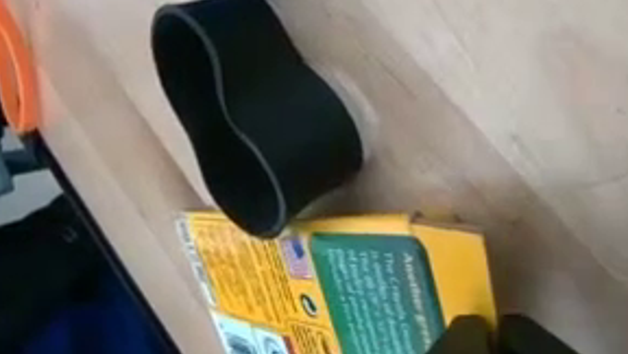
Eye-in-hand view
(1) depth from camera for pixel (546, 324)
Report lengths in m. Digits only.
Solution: 0.098
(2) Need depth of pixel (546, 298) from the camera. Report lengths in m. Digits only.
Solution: 0.095
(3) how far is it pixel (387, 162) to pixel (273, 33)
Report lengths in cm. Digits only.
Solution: 2.8
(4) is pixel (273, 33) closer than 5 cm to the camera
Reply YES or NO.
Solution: NO.
